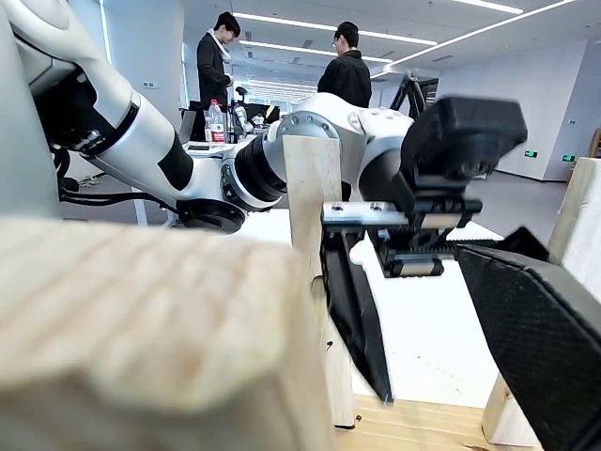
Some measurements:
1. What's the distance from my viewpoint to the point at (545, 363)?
5.9 cm
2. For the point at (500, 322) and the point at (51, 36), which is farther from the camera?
the point at (51, 36)
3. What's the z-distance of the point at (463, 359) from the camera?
33.0 cm
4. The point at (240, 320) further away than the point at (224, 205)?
no
